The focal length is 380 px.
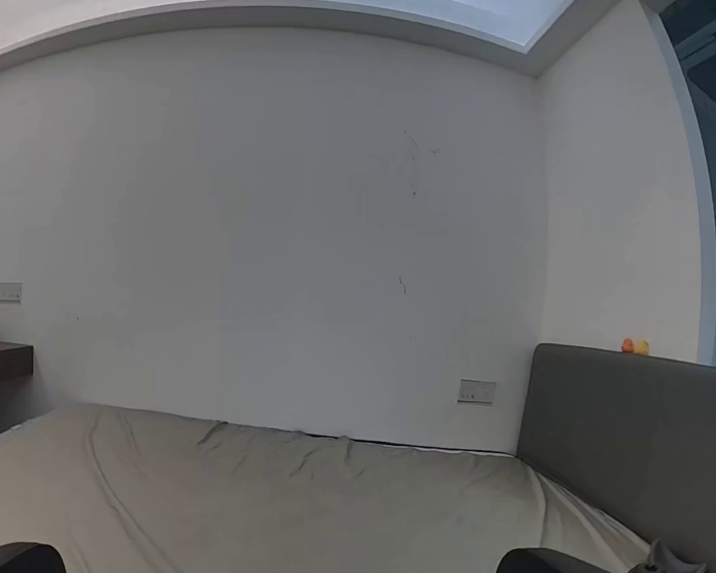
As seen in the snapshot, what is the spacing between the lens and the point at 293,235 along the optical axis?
148.9 cm

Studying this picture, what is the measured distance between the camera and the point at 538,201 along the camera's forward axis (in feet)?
5.497

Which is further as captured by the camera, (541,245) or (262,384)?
(541,245)

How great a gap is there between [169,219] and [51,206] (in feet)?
2.047

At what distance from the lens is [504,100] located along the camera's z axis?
67.36 inches

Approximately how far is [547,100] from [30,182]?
2544 mm

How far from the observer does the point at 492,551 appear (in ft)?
2.295

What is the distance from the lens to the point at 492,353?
5.177ft

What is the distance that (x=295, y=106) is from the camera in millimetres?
1546

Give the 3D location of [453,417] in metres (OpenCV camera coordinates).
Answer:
(0.424, 0.539, 1.529)

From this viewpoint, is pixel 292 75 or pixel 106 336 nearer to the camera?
pixel 106 336

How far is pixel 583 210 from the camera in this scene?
56.04 inches

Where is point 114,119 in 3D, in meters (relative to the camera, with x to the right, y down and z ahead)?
(-1.053, -0.838, 1.412)

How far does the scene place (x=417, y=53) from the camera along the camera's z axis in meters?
1.672

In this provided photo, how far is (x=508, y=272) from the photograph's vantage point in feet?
5.315

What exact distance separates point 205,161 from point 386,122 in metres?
0.786

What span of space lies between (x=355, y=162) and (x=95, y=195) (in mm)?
1128

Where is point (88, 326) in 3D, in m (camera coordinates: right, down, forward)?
(-1.132, 0.124, 1.321)

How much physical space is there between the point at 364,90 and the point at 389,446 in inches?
60.28

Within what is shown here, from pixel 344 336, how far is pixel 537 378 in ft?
2.803
